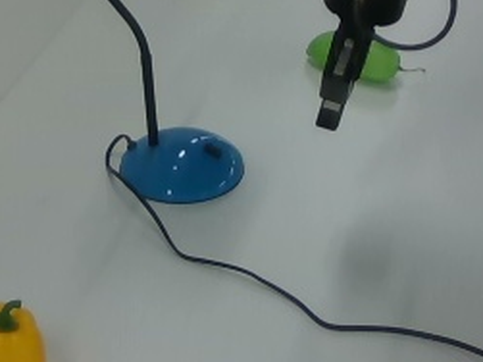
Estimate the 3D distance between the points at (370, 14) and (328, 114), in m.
0.125
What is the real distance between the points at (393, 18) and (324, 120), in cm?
13.1
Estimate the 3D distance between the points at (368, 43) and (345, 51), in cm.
3.1
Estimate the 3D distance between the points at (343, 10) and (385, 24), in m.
0.041
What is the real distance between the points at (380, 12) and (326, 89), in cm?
9.0
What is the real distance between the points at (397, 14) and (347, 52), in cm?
5.6
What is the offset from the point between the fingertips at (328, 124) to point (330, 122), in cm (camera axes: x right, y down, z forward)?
-0.1, 0.0, -1.8
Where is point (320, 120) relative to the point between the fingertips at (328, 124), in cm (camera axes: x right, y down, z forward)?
-1.0, -0.2, -1.5
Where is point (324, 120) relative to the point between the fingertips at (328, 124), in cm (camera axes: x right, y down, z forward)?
-0.6, -0.2, -1.7
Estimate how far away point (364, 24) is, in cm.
106.3
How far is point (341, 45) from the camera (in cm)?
107.6
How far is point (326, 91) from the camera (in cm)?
111.0
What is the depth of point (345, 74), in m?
1.069
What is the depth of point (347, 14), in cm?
106.4
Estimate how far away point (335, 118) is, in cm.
115.7
